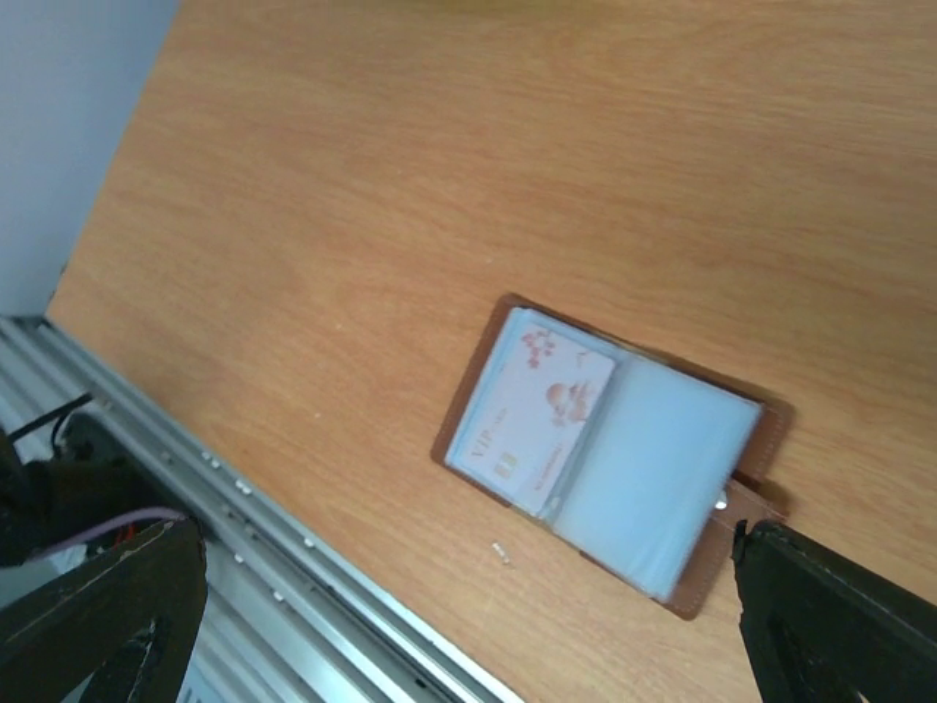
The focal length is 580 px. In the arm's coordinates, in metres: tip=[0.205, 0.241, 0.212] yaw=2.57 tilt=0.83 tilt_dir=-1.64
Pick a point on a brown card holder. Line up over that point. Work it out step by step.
Brown card holder: at (747, 504)
Going straight down, the gripper lands at: (664, 515)
Offset right in the picture ≈ 0.034 m
Offset up in the picture ≈ 0.005 m
Picture right, in the arm's axes = (cos(yaw), sin(yaw)) = (cos(2.57), sin(2.57)) = (-0.841, 0.541)
Picture up, in the arm's axes = (-sin(yaw), cos(yaw)) = (-0.541, -0.841)
Move = offset right × picture right + offset up × picture up = 0.034 × (-0.841, 0.541) + 0.005 × (-0.541, -0.841) = (-0.031, 0.014) m
Goal = tip + move = (0.205, 0.241) + (-0.031, 0.014) = (0.174, 0.255) m
Length of the move = √((-0.031)² + 0.014²) = 0.034 m
Lined up before moving (within 0.02 m)? 0.034 ≥ 0.02, so no
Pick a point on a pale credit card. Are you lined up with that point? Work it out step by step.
Pale credit card: at (529, 421)
Going straight down, the gripper lands at: (664, 515)
Offset right in the picture ≈ -0.065 m
Offset up in the picture ≈ 0.046 m
Picture right, in the arm's axes = (cos(yaw), sin(yaw)) = (cos(2.57), sin(2.57)) = (-0.841, 0.541)
Picture up, in the arm's axes = (-sin(yaw), cos(yaw)) = (-0.541, -0.841)
Move = offset right × picture right + offset up × picture up = -0.065 × (-0.841, 0.541) + 0.046 × (-0.541, -0.841) = (0.030, -0.074) m
Goal = tip + move = (0.205, 0.241) + (0.030, -0.074) = (0.235, 0.167) m
Length of the move = √(0.030² + (-0.074)²) = 0.080 m
Lined up (within 0.02 m)? 0.080 ≥ 0.02, so no
